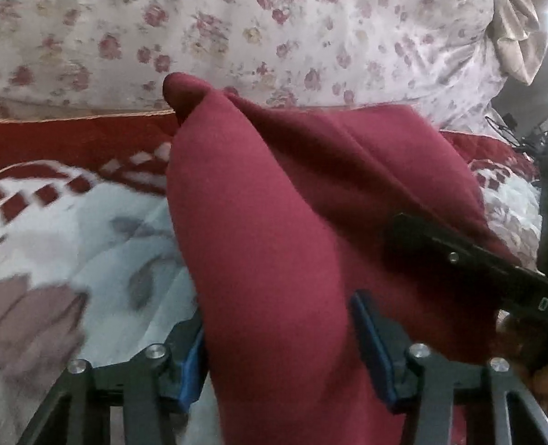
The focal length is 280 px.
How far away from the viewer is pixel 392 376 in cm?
6.4

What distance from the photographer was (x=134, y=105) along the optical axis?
0.902 feet

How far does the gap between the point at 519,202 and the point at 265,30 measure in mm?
542

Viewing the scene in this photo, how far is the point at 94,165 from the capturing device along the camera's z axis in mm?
210

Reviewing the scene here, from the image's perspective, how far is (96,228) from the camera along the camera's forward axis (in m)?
0.17

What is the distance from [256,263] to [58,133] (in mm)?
274

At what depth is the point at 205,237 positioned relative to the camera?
104 millimetres

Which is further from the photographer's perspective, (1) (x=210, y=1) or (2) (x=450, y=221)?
(1) (x=210, y=1)

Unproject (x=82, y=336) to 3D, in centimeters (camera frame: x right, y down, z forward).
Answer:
(-11.1, 6.5, 12.5)

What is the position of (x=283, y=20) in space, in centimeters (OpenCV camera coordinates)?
(0.9, -25.3, 28.9)

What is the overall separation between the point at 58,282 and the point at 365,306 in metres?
0.17

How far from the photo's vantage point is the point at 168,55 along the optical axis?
25.7cm

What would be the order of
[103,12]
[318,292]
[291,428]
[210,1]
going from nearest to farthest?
1. [291,428]
2. [318,292]
3. [103,12]
4. [210,1]

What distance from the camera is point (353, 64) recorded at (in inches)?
14.05

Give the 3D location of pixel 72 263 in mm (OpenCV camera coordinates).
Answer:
(-133, 27, 150)

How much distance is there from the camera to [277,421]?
0.08m

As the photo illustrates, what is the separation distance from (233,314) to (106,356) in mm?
99

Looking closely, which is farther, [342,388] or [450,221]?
[450,221]

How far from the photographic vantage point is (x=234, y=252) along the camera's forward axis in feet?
0.33

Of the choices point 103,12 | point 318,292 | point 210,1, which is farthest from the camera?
point 210,1

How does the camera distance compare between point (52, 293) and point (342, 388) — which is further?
point (52, 293)

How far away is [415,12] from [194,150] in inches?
20.67

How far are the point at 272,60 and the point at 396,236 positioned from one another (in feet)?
0.92
